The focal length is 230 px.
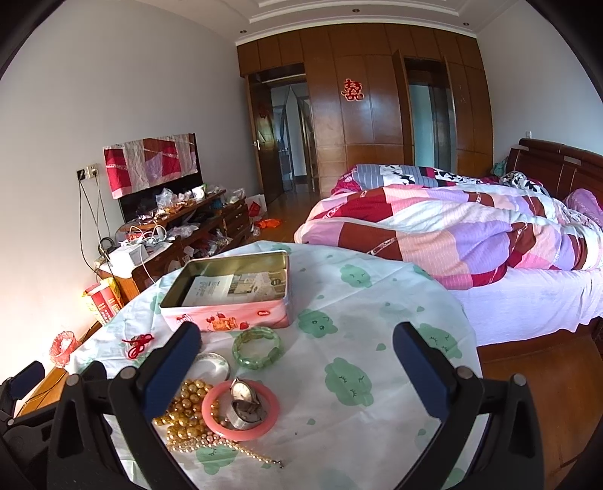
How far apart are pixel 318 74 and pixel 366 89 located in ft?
2.197

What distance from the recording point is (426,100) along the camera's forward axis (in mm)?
2516

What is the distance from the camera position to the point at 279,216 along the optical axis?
113.29 inches

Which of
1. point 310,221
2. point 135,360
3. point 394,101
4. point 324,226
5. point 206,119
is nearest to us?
point 135,360

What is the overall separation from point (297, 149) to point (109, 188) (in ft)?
11.424

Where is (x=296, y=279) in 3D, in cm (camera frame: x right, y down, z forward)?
(0.3, 3.7, 41.3)

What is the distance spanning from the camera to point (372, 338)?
26.3 cm

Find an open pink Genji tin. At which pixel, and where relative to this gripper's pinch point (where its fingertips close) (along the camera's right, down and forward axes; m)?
[230, 319], offset (-0.089, 0.047, 0.173)

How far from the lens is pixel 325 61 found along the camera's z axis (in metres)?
2.186

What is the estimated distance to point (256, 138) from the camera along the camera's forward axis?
2.955 m

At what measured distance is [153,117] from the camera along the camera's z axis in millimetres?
1399

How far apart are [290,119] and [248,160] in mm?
1496

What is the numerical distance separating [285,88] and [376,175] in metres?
3.284

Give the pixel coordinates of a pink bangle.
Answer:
(211, 415)

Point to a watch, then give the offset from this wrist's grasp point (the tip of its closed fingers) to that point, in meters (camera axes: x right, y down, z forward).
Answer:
(244, 403), offset (-0.050, 0.104, 0.058)

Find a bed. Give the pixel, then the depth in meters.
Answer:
(471,241), 0.508 meters

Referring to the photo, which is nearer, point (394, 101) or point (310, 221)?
point (310, 221)

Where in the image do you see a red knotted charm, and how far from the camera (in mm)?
[138,345], 268 mm

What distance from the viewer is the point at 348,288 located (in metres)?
0.363

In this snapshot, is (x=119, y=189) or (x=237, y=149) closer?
(x=119, y=189)

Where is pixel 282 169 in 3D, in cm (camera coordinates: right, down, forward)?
(-21.6, -162.6, 401.2)

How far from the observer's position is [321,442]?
0.159 meters

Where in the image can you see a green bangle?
(257,346)
